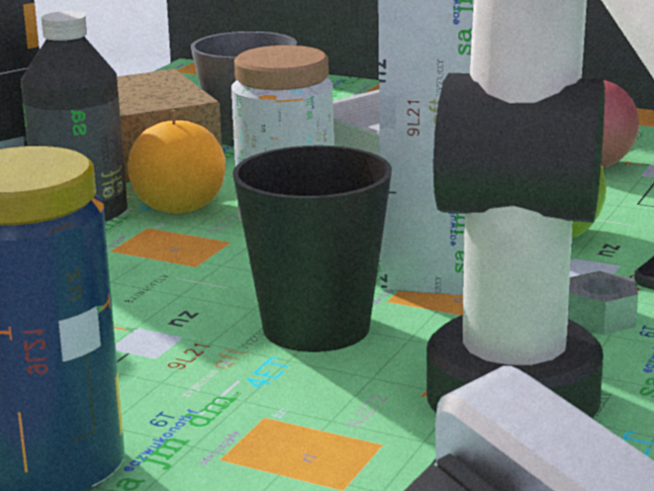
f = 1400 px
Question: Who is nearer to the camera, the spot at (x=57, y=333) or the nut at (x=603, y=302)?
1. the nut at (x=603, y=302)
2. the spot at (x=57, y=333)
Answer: 2. the spot at (x=57, y=333)

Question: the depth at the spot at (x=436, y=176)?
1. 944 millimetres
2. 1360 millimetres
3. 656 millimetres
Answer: 3. 656 millimetres

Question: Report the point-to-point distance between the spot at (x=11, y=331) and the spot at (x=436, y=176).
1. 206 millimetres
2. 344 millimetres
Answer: 1. 206 millimetres

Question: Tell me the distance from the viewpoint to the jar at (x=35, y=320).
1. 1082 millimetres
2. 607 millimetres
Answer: 2. 607 millimetres

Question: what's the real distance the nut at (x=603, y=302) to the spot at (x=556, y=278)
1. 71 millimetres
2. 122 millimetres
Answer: 2. 122 millimetres

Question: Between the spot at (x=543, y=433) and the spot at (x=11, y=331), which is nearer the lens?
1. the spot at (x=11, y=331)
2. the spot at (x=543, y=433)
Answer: 2. the spot at (x=543, y=433)

